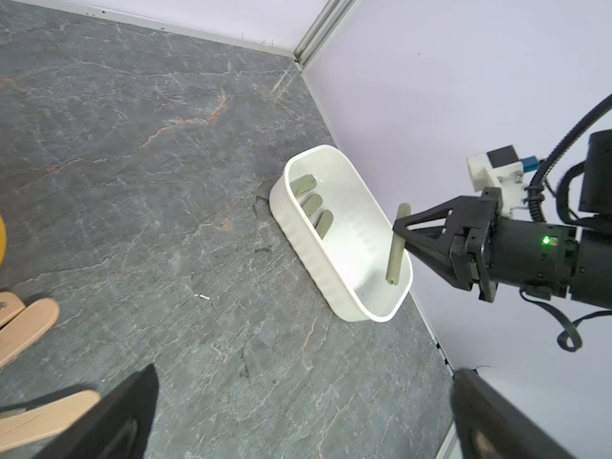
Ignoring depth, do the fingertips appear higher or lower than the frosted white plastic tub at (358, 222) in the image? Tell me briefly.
In the image, the fingertips appear lower than the frosted white plastic tub at (358, 222).
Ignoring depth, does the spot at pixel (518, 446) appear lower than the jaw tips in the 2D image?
Yes.
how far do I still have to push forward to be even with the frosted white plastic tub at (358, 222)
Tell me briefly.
The frosted white plastic tub: 390 millimeters.
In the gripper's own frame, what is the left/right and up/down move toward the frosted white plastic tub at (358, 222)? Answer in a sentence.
You'd move 108 millimeters to the right and 150 millimeters down.
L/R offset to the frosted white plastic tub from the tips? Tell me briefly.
108 millimeters to the right, roughly.
